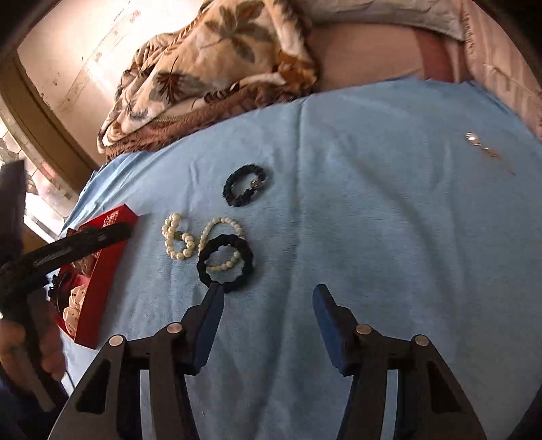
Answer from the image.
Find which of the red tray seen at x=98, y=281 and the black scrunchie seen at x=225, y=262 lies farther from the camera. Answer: the red tray
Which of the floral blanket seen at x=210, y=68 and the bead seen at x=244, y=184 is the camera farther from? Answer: the floral blanket
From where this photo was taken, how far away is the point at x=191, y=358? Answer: 6 cm
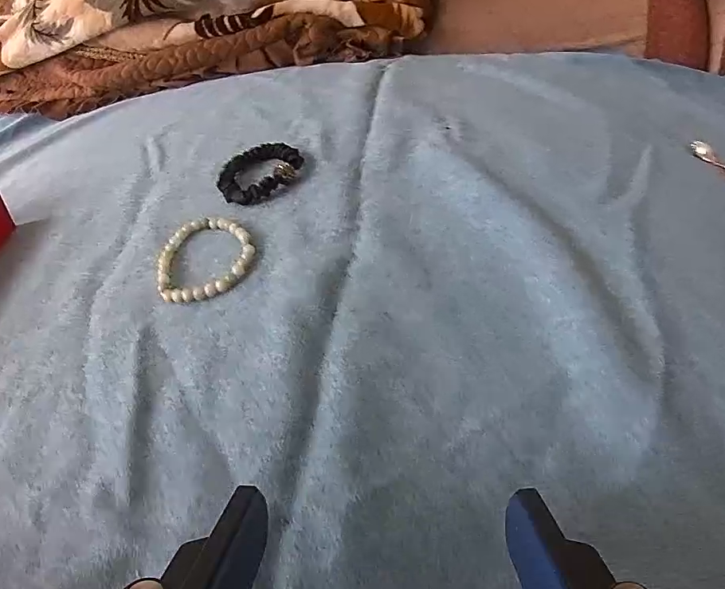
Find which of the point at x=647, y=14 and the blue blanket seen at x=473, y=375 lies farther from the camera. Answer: the point at x=647, y=14
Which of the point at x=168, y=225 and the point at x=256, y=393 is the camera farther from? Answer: the point at x=168, y=225
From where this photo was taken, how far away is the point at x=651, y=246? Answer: 21 cm
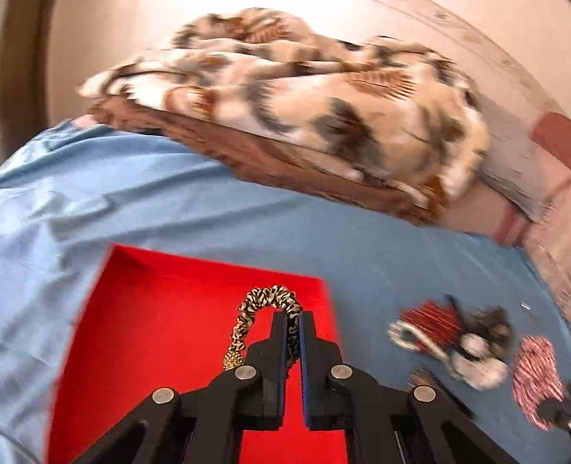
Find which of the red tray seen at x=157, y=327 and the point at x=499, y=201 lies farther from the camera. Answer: the point at x=499, y=201
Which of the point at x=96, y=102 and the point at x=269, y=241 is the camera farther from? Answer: the point at x=96, y=102
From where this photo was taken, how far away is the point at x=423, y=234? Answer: 51 cm
